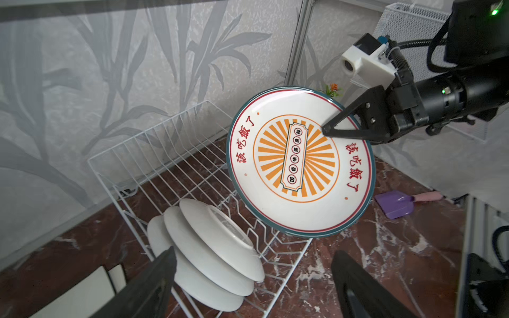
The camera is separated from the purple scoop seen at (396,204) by 50.7 centimetres.
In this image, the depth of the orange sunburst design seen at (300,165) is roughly 25.0 centimetres.
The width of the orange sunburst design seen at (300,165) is 12.4 centimetres.
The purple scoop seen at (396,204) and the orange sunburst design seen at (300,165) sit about 44.3 centimetres from each other.
